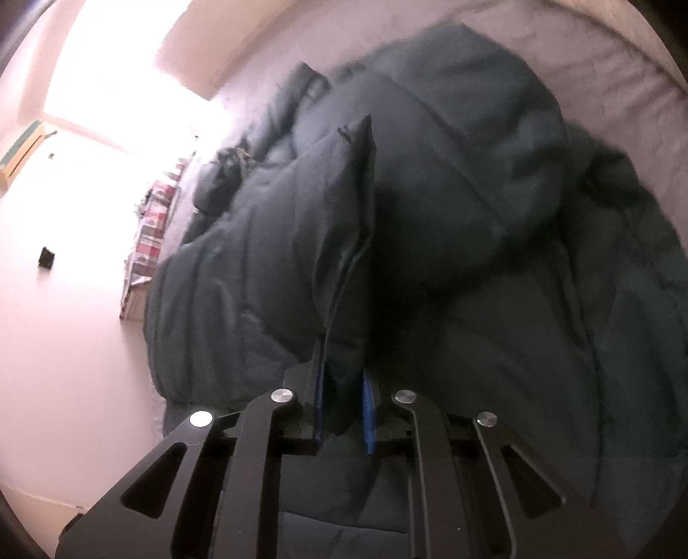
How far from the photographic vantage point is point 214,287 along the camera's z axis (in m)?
0.195

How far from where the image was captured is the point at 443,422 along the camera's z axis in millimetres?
67

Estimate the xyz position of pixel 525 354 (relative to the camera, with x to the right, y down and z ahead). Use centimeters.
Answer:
(7.2, 2.8, 8.4)

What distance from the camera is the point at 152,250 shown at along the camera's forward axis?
52.71 inches

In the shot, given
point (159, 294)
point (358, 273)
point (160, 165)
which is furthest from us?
point (160, 165)

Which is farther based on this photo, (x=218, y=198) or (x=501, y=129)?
(x=218, y=198)

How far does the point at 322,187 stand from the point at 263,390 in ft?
0.392

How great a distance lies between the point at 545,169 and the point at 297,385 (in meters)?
0.133

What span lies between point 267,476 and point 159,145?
3087mm

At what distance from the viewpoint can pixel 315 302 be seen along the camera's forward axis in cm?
12.5

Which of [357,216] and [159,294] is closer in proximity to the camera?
[357,216]

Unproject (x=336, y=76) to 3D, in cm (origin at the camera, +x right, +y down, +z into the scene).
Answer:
(-0.7, -21.5, 21.6)

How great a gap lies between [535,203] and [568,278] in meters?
0.035

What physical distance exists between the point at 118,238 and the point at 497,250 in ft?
7.994

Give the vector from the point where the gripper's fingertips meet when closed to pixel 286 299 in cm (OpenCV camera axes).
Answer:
(-3.1, -2.8, 0.7)

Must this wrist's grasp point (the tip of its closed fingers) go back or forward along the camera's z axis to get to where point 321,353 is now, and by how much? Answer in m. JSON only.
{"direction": "back", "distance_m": 0.023}

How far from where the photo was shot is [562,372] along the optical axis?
2.87 inches

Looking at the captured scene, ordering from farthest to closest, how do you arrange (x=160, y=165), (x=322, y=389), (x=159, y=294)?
(x=160, y=165) → (x=159, y=294) → (x=322, y=389)

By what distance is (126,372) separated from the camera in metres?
1.274

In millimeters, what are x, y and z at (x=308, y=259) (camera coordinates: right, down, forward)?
(-17, -11, 127)

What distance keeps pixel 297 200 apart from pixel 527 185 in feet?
0.370

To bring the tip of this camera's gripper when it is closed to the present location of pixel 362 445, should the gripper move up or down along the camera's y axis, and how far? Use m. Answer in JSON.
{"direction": "down", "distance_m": 0.042}

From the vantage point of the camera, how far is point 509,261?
0.099m

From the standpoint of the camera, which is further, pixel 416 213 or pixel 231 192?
pixel 231 192

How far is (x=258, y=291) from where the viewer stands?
152 mm

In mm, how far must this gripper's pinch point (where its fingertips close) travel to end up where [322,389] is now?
42

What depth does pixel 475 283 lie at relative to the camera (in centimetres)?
10.5
